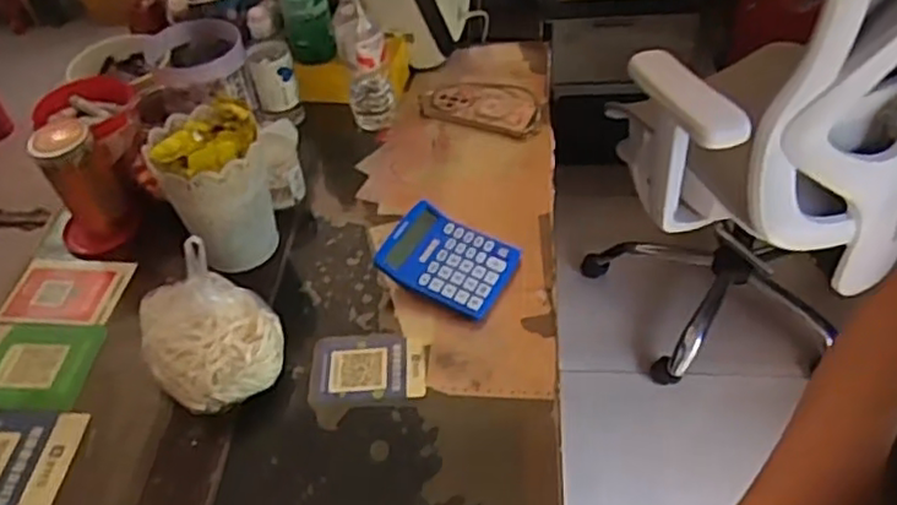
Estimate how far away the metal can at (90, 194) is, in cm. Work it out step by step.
Edge pixels: (57, 119), (111, 251)
Real size: about 18.2 cm
Size in pixels = sqrt((111 - 57)^2 + (251 - 119)^2) = 143 px
Focal length: about 750 px
Depth = focal length * real size / size in pixels = 750 * 18.2 / 143 = 95.5 cm
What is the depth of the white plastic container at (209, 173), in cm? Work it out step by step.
Edge pixels: (190, 110), (253, 269)
Real size: about 20.6 cm
Size in pixels = sqrt((253 - 190)^2 + (269 - 110)^2) = 171 px
Depth = focal length * real size / size in pixels = 750 * 20.6 / 171 = 90.4 cm
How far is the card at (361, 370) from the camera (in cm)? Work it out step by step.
Edge pixels: (311, 369), (426, 369)
Real size: about 12.6 cm
Size in pixels = 426 - 311 = 115 px
Depth = focal length * real size / size in pixels = 750 * 12.6 / 115 = 82.2 cm
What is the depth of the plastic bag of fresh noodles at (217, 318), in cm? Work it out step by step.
Edge pixels: (155, 288), (261, 392)
Real size: about 15.5 cm
Size in pixels = sqrt((261 - 155)^2 + (392 - 288)^2) = 148 px
Depth = focal length * real size / size in pixels = 750 * 15.5 / 148 = 78.5 cm
